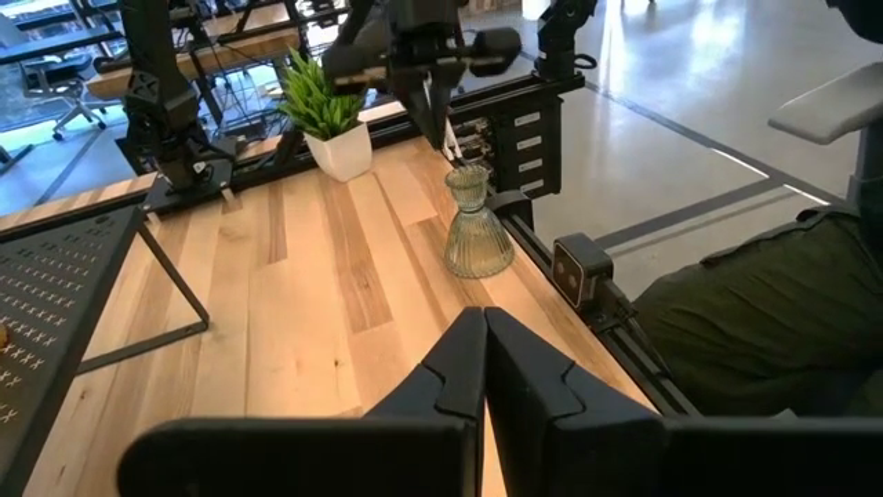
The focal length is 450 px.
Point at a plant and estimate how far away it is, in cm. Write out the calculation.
Pixel: (323, 112)
Endpoints: (284, 78), (354, 128)
Span in pixels = sqrt((354 - 284)^2 + (128 - 78)^2) = 86 px
True span: about 11.6 cm
Distance = focal length * true span / span in pixels = 450 * 11.6 / 86 = 60.7 cm
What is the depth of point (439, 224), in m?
0.56
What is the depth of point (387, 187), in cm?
66.7
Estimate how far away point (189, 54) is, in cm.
211.4
